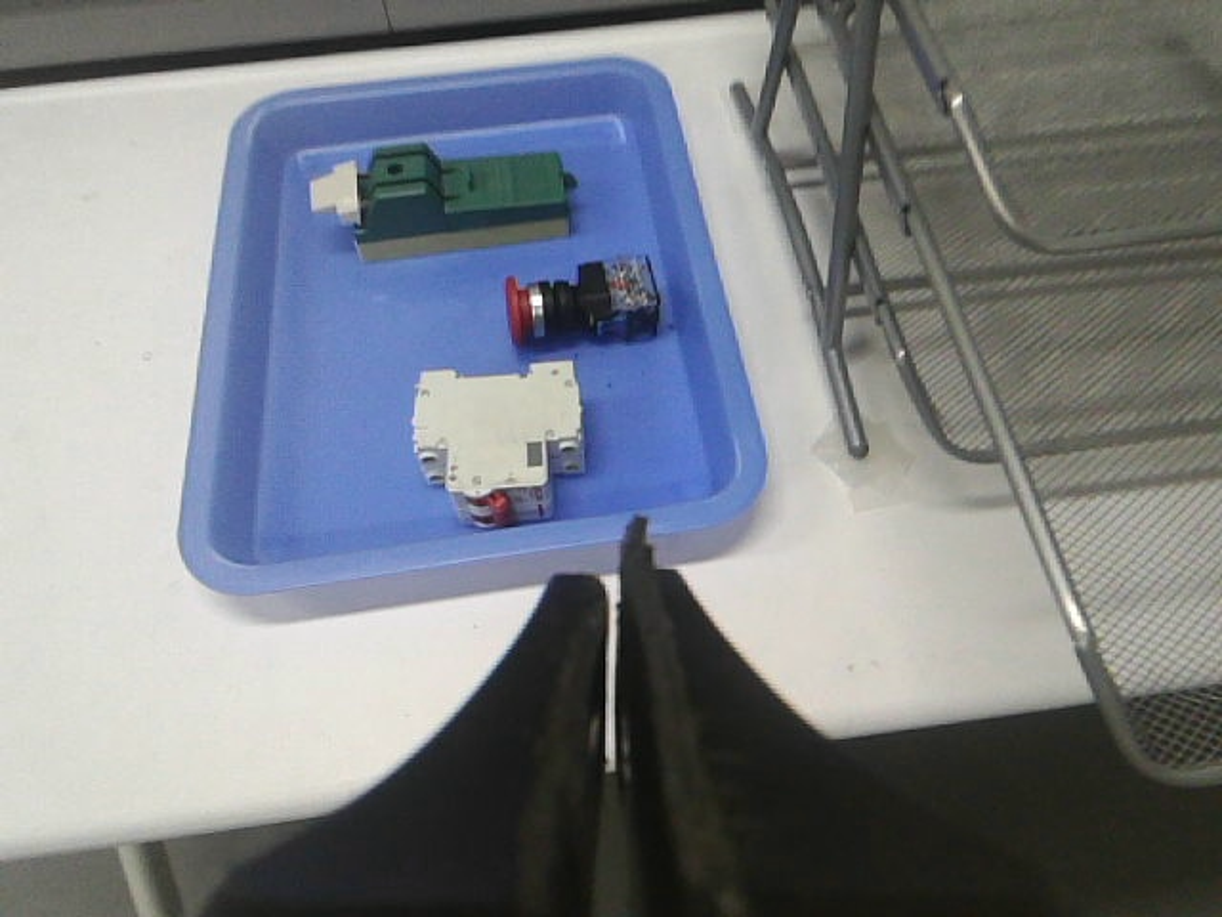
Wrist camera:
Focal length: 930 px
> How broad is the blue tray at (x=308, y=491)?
258 millimetres.
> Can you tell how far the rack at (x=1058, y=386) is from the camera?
459 millimetres.
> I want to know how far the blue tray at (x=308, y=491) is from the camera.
448 millimetres.
